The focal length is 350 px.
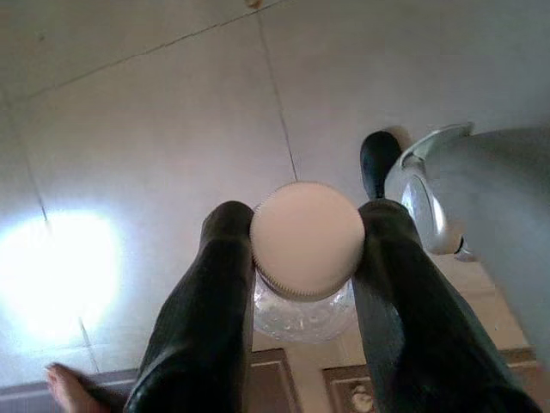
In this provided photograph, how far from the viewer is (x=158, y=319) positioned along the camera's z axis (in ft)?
0.216

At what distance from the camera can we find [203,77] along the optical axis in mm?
663

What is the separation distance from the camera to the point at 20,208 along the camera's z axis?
2.669 ft

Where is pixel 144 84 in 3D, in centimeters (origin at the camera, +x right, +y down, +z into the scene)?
(-26.2, -23.8, 68.9)

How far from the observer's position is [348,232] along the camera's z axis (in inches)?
3.28

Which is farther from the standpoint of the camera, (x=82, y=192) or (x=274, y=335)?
(x=82, y=192)

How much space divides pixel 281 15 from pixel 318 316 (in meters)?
0.630

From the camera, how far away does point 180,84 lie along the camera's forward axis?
2.211ft

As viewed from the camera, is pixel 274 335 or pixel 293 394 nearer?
pixel 274 335

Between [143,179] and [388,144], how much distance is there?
48.9 centimetres

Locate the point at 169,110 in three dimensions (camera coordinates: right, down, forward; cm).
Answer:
(-21.2, -18.7, 68.8)

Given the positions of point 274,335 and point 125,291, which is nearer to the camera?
point 274,335

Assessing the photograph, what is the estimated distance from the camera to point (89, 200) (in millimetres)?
764

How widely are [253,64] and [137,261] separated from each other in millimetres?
479

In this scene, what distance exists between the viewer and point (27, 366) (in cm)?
90.4

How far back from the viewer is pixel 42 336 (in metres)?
0.873
